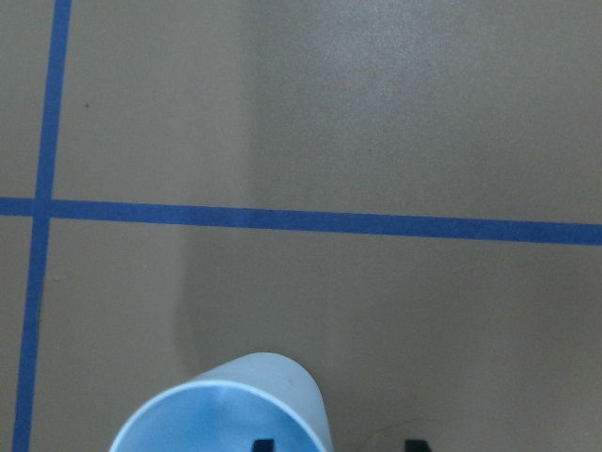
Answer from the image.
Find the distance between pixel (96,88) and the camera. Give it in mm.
Its depth is about 237 mm.
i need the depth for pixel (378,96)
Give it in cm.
It's 22.1 cm away.
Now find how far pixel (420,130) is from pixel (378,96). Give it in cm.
Estimated: 2.8 cm.
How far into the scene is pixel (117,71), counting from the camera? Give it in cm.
Close to 23.6 cm.
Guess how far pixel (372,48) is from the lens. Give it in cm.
The camera is 22.3 cm from pixel (372,48).
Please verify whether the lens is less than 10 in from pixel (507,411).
yep
